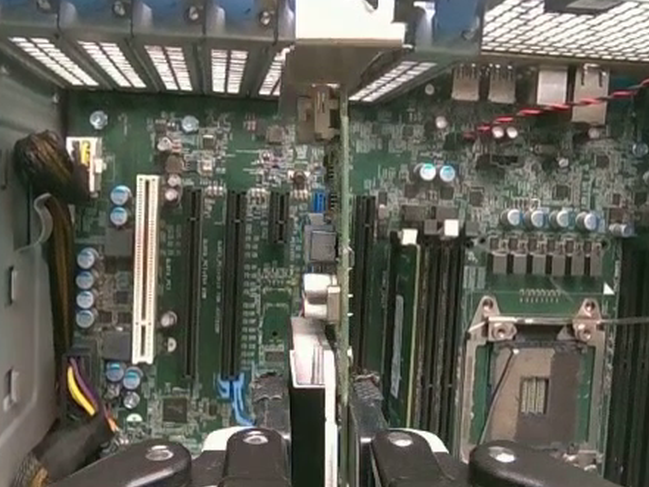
(1) which of the motherboard @ (255, 161) and the gpu @ (309, 448) does the camera see from farther away
Solution: The motherboard.
(2) Let me know the depth of point (608, 64).
Solution: About 26.4 cm.
(3) If you measured from the camera, would point (146, 150) or point (12, 80) be closer?
Solution: Point (12, 80).
(4) What's the distance to point (289, 199) from the camera position?
Solution: About 26.9 cm.
(5) Does point (367, 219) fall at a range of less than 60 cm from the camera?
Solution: Yes.
(6) how far away is point (242, 52) from the camera in this shot
Solution: About 17.9 cm.
(7) From this vantage point, how far off is point (71, 272)?
Solution: About 25.5 cm.
(8) Estimate how far point (608, 64) lies from the gpu @ (309, 448) in the physical scene.
Solution: About 22.3 cm.
